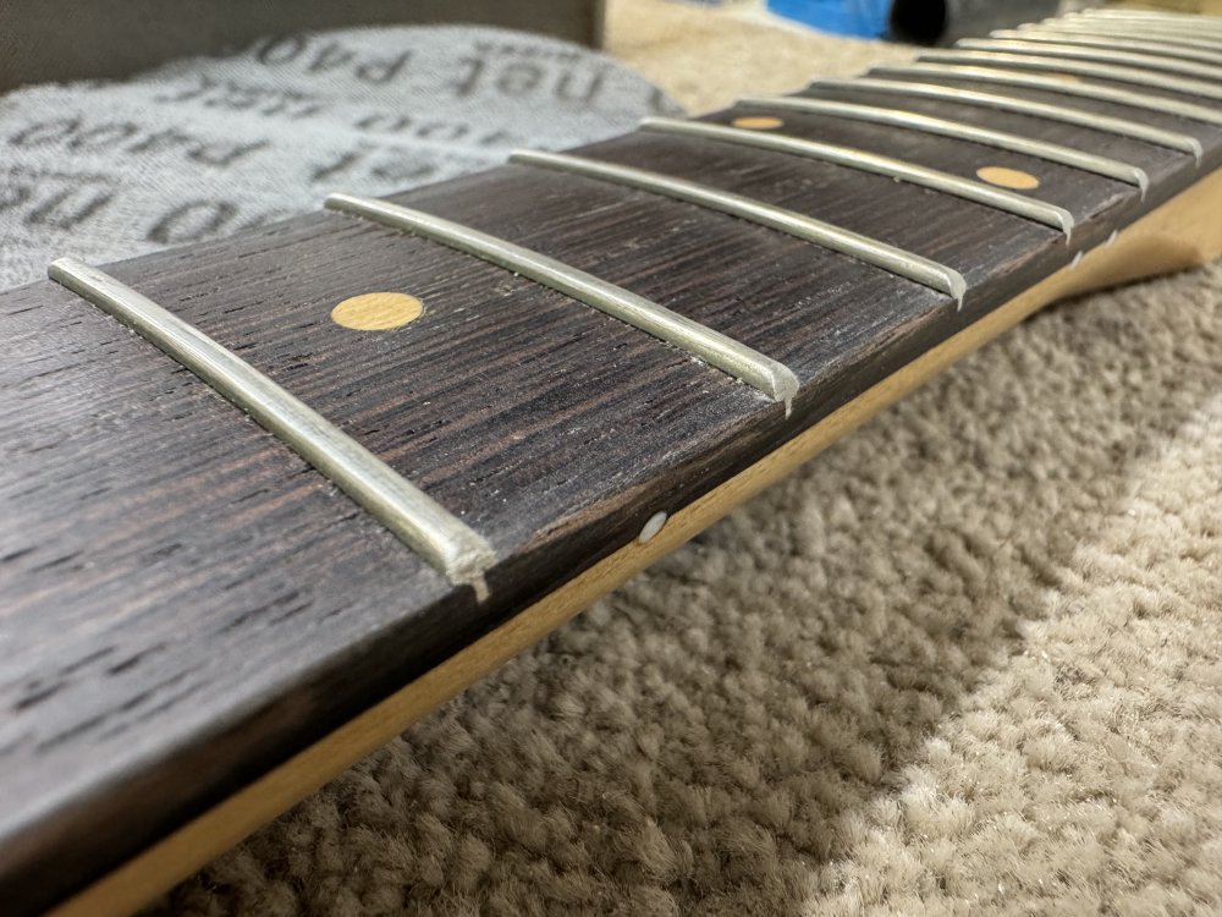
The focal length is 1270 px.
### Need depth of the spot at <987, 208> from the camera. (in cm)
About 11.2 centimeters.

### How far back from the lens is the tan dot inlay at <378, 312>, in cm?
About 8.8 centimeters.

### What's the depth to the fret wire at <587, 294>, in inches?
About 3.6 inches.

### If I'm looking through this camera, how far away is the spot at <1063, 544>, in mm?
About 117 millimeters.

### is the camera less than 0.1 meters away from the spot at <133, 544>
Yes.

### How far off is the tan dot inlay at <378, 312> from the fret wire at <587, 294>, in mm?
About 15 millimeters.

